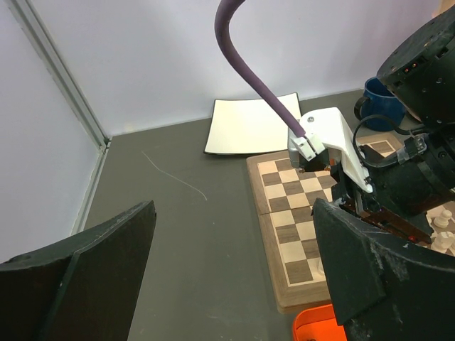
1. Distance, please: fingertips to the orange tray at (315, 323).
Roughly 10.8 in.
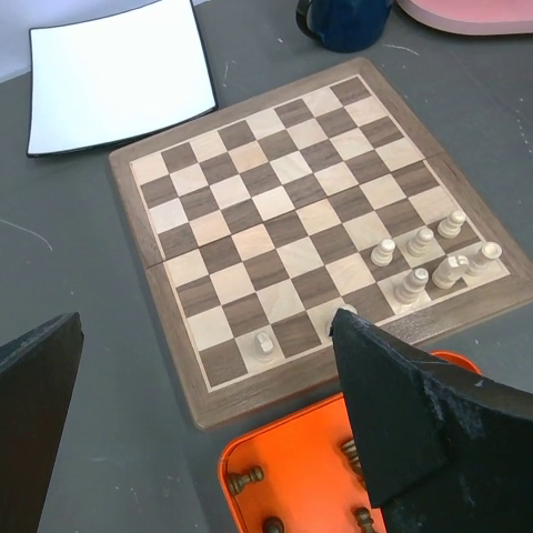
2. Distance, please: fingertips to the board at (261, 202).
Roughly 10.3 in.
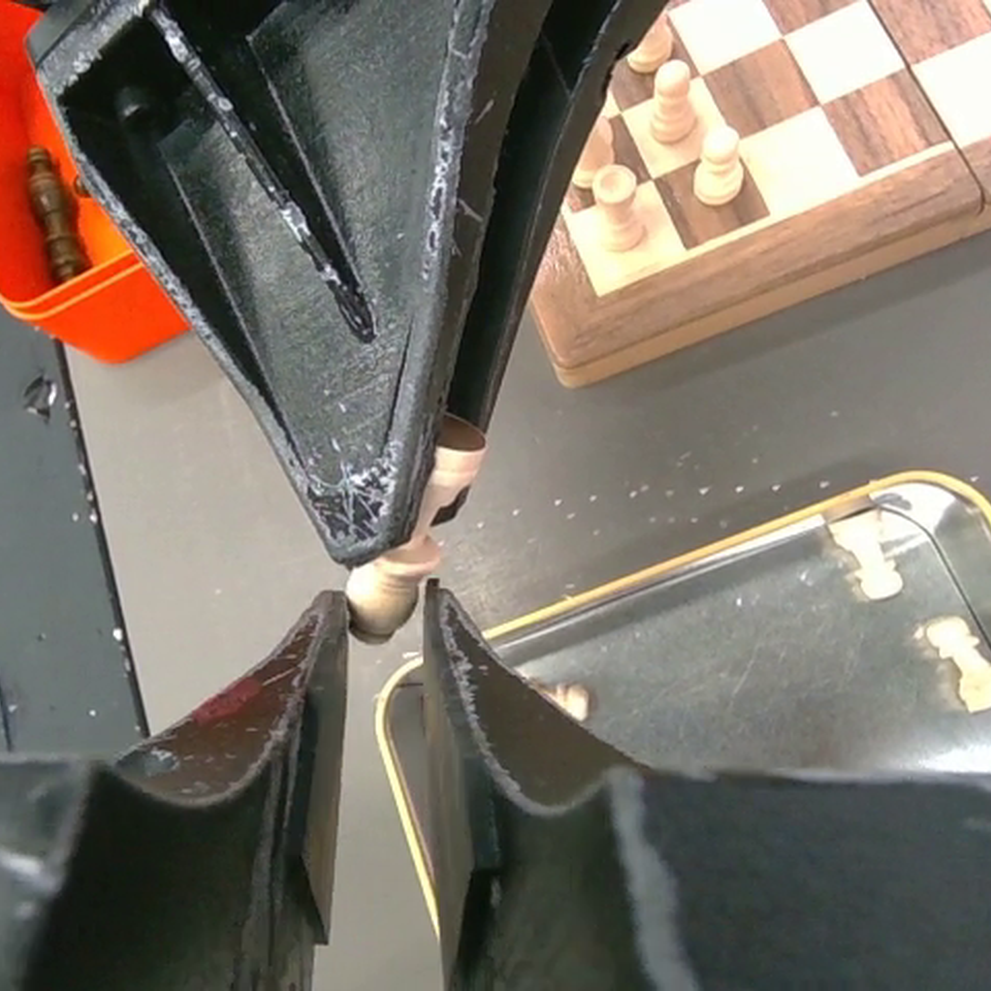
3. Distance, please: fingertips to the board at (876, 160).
Roughly 9.4 in.
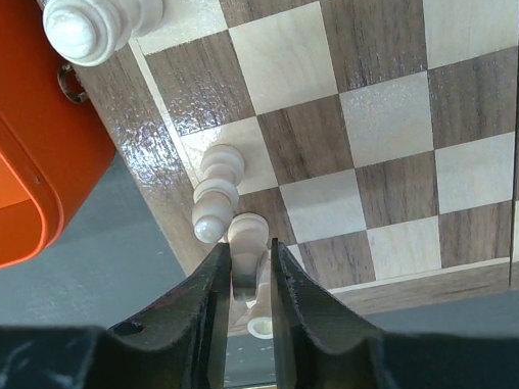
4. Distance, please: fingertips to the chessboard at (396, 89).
Roughly 3.0 in.
